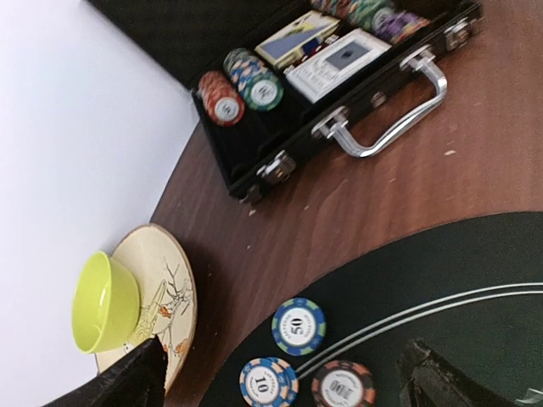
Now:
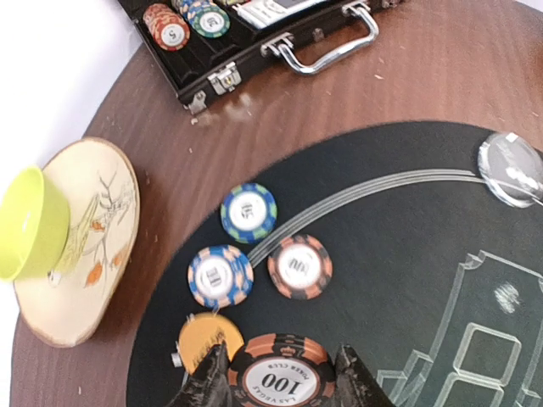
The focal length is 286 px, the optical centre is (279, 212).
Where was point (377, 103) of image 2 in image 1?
[447, 192]
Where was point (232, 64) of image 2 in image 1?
[282, 152]
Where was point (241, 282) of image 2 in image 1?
[285, 395]
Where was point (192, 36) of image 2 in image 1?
[246, 108]
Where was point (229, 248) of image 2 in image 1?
[277, 360]
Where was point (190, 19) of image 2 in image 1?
[241, 90]
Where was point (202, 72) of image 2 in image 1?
[251, 164]
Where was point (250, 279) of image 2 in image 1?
[295, 390]
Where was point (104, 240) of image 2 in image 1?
[170, 326]
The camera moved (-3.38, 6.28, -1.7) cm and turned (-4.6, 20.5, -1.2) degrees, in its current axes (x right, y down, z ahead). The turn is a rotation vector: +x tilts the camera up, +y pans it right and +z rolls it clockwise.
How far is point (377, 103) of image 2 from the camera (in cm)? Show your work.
Match in image 1: (447, 192)
Lens distortion: too large to triangulate
Depth by eye ~ 21.7 cm
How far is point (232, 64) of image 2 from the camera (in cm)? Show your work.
Match in image 1: (282, 152)
Lens distortion: too large to triangulate
Depth by eye ~ 22.1 cm
